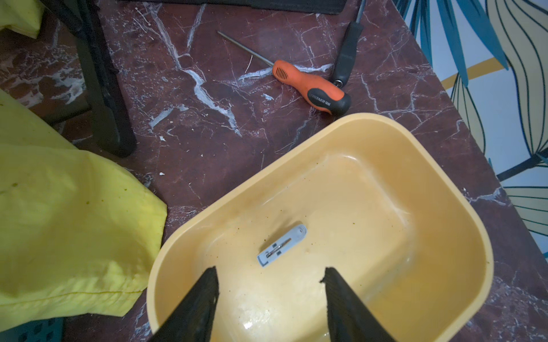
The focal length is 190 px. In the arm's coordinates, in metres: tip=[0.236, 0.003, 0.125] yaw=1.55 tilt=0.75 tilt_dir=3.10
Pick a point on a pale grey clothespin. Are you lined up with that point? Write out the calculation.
Pale grey clothespin: pixel (281, 245)
Where the gripper would land if lowered straight down: (268, 254)
Offset right in the image ~ 0.013 m
Offset up in the image ~ 0.008 m
Image right, in the arm's axes = (cos(yaw), sin(yaw)) = (cos(1.55), sin(1.55)) = (0.021, 1.000)
Image up, in the arm's axes = (-sin(yaw), cos(yaw)) = (-1.000, 0.021)
Move = offset right * image right + offset up * image up = 0.013 * (0.021, 1.000) + 0.008 * (-1.000, 0.021) = (-0.008, 0.013) m
Target = tip + move = (0.236, 0.003) + (-0.008, 0.013) = (0.228, 0.016) m
Distance to move = sqrt((-0.008)**2 + 0.013**2) = 0.015 m
Lined up (within 0.02 m)? 0.015 < 0.02, so yes
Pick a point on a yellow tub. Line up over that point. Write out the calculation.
Yellow tub: pixel (463, 225)
Where the gripper would land if lowered straight down: (268, 254)
Offset right in the image ~ 0.161 m
Offset up in the image ~ 0.025 m
Image right, in the arm's axes = (cos(yaw), sin(yaw)) = (cos(1.55), sin(1.55)) = (0.021, 1.000)
Image up, in the arm's axes = (-sin(yaw), cos(yaw)) = (-1.000, 0.021)
Move = offset right * image right + offset up * image up = 0.161 * (0.021, 1.000) + 0.025 * (-1.000, 0.021) = (-0.022, 0.162) m
Target = tip + move = (0.236, 0.003) + (-0.022, 0.162) = (0.214, 0.165) m
Distance to move = sqrt((-0.022)**2 + 0.162**2) = 0.163 m
Lined up to begin with (within 0.02 m)? 0.163 >= 0.02, so no
